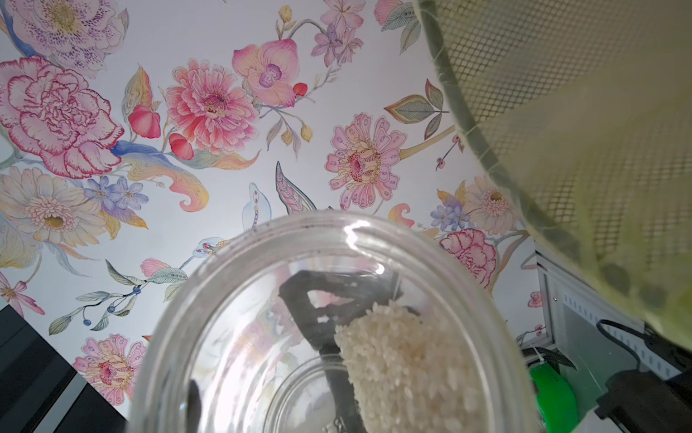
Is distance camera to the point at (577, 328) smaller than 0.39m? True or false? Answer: false
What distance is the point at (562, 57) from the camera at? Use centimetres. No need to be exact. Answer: Looks like 17cm.
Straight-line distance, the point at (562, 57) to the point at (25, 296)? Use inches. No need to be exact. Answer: They're about 31in apart.
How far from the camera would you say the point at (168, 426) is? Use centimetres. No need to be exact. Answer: It's roughly 6cm from the lens.
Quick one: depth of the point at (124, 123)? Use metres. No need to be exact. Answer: Depth: 0.45m.
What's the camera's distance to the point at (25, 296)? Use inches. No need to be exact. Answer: It's roughly 19in from the lens.
